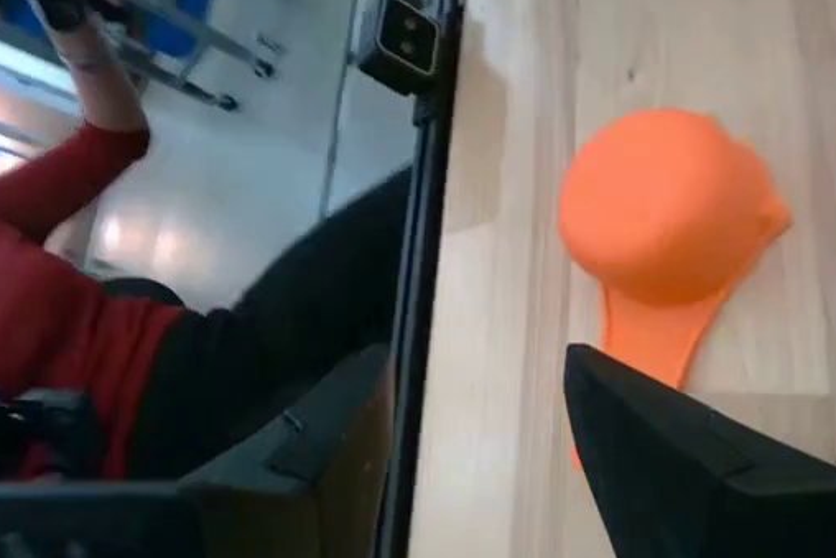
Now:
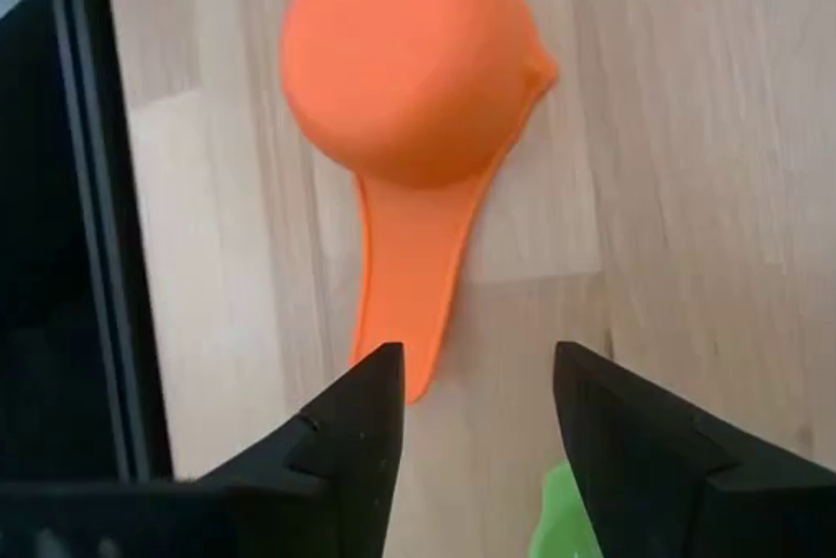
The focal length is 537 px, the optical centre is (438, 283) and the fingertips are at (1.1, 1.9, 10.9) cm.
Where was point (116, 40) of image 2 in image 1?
[445, 190]
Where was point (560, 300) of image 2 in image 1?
[784, 418]
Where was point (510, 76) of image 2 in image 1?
[743, 219]
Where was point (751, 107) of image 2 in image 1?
out of view
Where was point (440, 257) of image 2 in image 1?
[668, 366]
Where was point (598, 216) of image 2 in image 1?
[828, 342]
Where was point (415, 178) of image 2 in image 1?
[652, 294]
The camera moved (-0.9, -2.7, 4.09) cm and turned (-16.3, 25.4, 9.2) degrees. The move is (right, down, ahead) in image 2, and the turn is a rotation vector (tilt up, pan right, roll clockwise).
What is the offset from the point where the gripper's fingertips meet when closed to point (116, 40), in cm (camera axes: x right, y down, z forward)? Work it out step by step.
Match in image 1: (445, 190)
Lens distortion: small, but the shift is too small to rely on once the turn is undone
Depth: about 22.1 cm
Right of the camera: about -13.4 cm
Down from the camera: about -10.1 cm
Offset = (right, down, depth) - fingertips = (-13.4, -10.1, 22.1) - (1.1, 1.9, 10.9) = (-14.5, -12.0, 11.2) cm
Would closing now pinch that exact spot? no
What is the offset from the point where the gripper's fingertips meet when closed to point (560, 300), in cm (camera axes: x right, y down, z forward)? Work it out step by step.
Match in image 1: (784, 418)
Lens distortion: small
With the camera's turn undone = (784, 418) rotated by (16.3, -25.4, -9.2) degrees = (507, 222)
Parallax in y = 222 - 300 = -78 px
Pixels from centre = 222 - 283 = -61 px
Depth = (focal length * move down - pixels from centre * move ahead) / parallax = (537 * (-2.7) - (-61) * 4.09) / (-78) = (-1449.9 - (-249.49)) / (-78) = -1200.41 / (-78) = 15.4 cm
Right of the camera = (x - centre x) * depth / focal length = (560 - 438) * 15.4 / 537 = 3.5 cm
Down from the camera = (y - centre y) * depth / focal length = (300 - 283) * 15.4 / 537 = 0.5 cm
Offset = (right, down, depth) - fingertips = (3.5, 0.5, 15.4) - (1.1, 1.9, 10.9) = (2.4, -1.4, 4.5) cm
Would closing now pinch that exact spot? no
